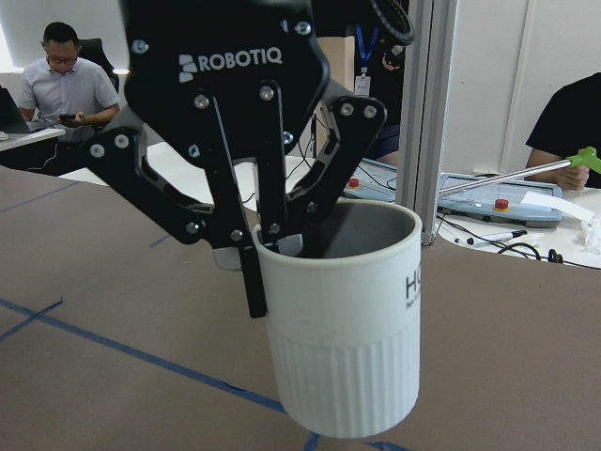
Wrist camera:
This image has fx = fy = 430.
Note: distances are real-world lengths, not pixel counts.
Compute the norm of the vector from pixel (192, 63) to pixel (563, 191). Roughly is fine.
49 inches

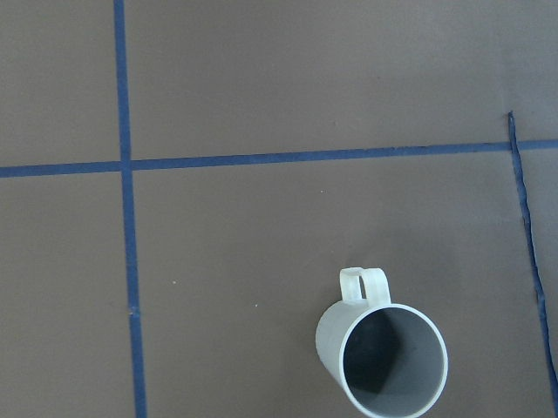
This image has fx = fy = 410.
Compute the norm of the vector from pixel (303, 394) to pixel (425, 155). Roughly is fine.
10 inches

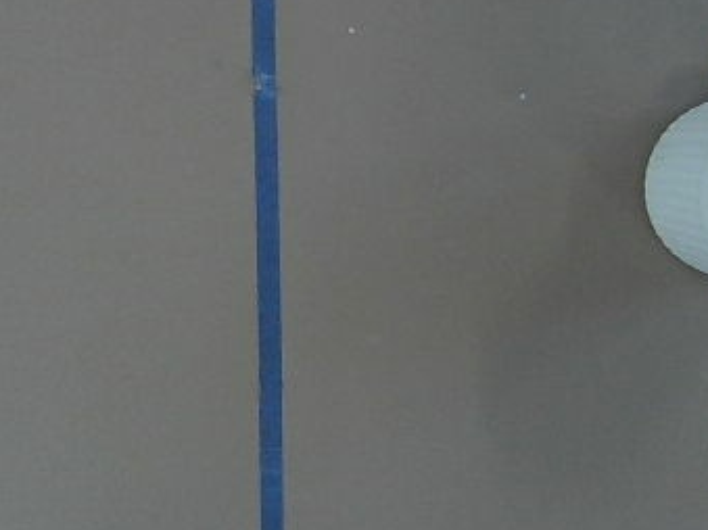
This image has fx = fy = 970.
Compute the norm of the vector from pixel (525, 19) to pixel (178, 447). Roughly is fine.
9 inches

